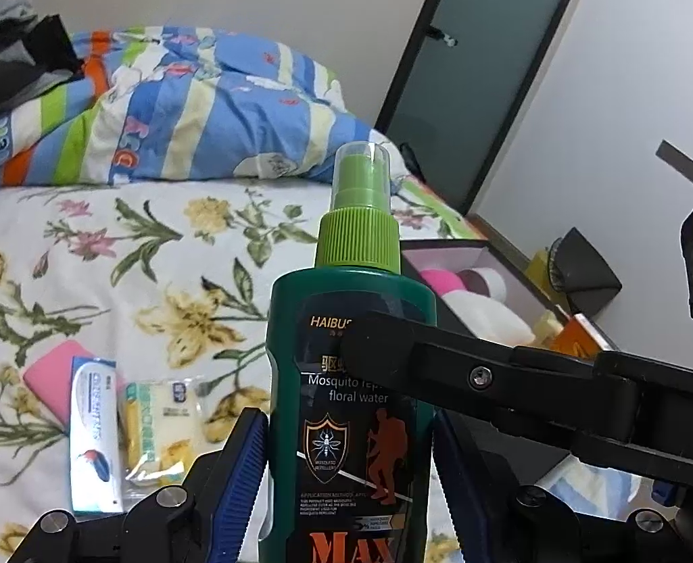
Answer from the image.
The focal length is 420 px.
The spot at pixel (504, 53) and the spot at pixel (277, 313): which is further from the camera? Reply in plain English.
The more distant is the spot at pixel (504, 53).
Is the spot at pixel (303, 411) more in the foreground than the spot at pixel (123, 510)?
Yes.
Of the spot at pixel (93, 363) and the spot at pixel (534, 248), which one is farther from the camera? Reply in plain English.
Farther: the spot at pixel (534, 248)
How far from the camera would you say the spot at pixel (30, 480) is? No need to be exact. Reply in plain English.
Close to 0.24m.
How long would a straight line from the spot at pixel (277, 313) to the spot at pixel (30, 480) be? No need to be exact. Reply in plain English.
About 0.32m.
